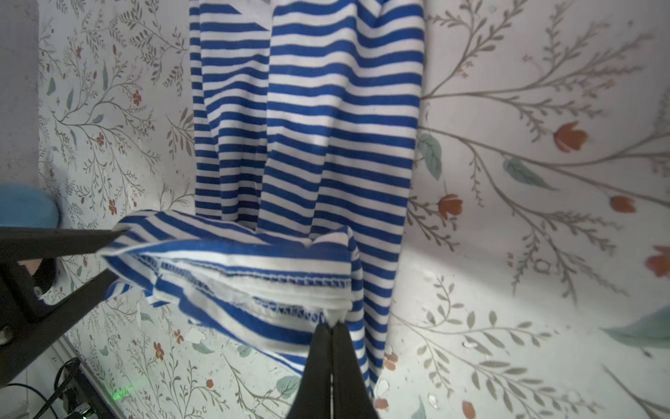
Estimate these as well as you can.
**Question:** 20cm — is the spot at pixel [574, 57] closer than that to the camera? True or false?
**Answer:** True.

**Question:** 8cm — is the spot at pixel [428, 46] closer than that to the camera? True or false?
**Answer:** False.

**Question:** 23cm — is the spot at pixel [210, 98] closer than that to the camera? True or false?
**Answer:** True.

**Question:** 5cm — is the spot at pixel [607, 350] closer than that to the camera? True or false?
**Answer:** False.

